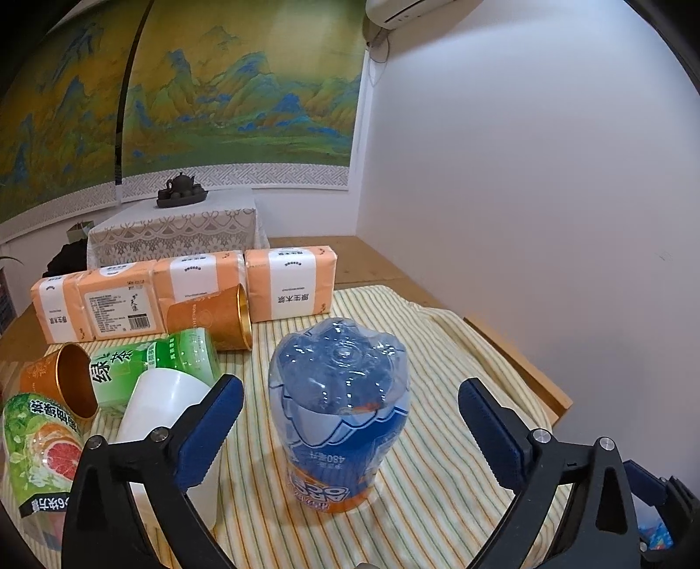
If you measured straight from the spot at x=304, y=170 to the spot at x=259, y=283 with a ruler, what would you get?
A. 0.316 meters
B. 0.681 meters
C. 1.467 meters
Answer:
C
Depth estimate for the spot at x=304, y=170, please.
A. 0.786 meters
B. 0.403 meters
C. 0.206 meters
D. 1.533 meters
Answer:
D
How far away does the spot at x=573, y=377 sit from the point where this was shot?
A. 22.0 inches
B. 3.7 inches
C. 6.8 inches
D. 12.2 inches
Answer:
A
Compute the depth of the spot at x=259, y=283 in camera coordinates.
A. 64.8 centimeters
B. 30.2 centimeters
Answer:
B
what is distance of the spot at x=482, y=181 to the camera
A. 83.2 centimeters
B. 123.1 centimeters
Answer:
A
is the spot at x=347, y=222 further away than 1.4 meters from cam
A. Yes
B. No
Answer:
A
